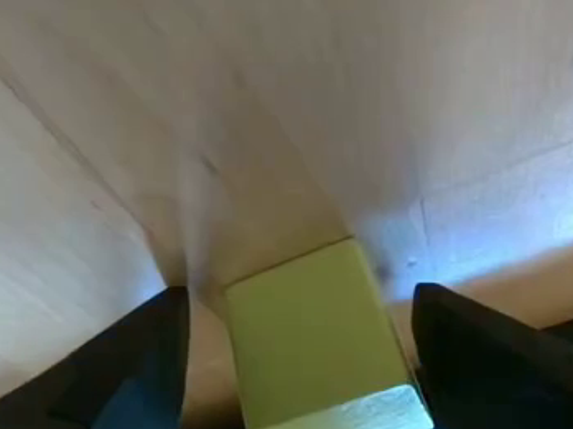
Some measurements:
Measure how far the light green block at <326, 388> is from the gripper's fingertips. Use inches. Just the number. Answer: 1.0
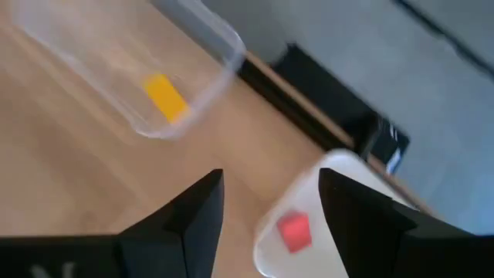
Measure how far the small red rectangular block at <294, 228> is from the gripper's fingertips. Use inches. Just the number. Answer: 8.5
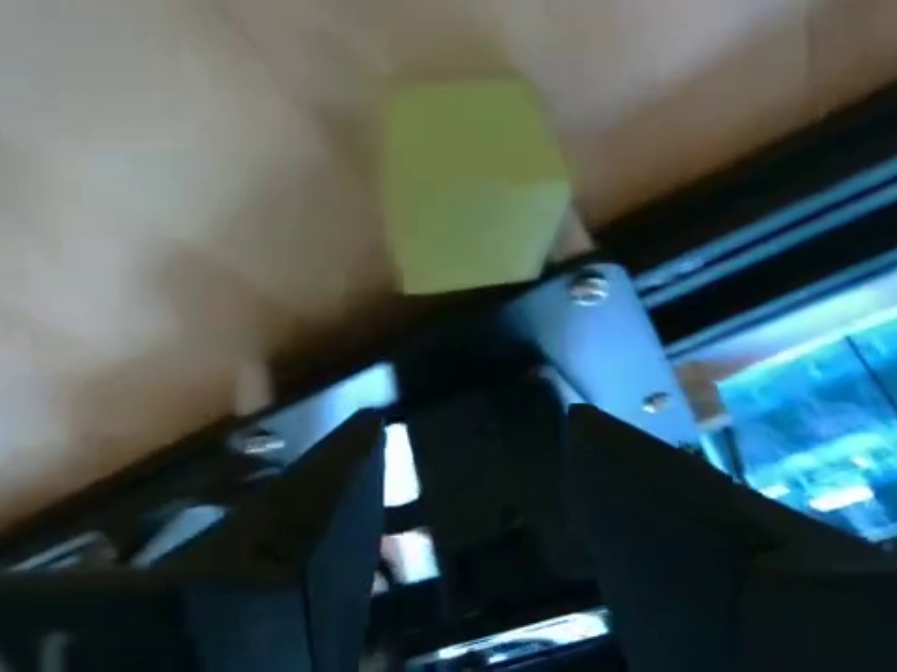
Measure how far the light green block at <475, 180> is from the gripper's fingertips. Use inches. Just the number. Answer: 1.8
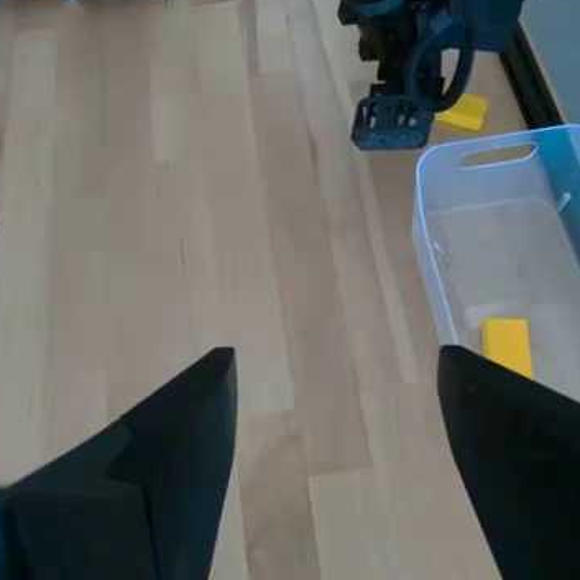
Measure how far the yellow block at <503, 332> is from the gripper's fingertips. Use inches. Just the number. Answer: 12.3
